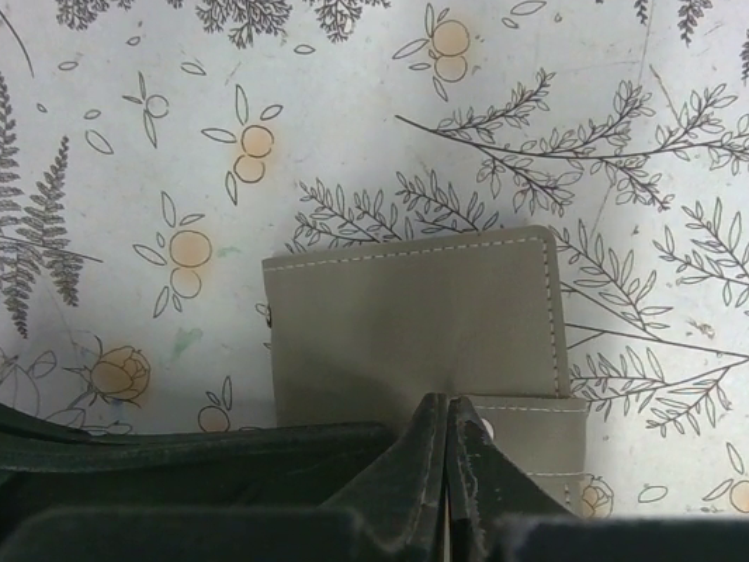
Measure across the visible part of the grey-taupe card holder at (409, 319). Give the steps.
Actual span ≈ 8.2 cm
Edges: (275, 393), (566, 360)
Span in the image = √((566 - 275)² + (393 - 360)²) = 293 px
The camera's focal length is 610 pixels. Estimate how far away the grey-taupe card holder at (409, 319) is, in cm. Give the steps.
Depth = focal length · actual span / span in the image = 610 · 8.2 / 293 = 17.1 cm
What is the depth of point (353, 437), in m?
0.151
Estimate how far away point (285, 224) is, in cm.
17.3
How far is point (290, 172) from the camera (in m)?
0.171
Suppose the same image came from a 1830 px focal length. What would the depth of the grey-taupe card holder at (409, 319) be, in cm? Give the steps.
Depth = focal length · actual span / span in the image = 1830 · 8.2 / 293 = 51.2 cm
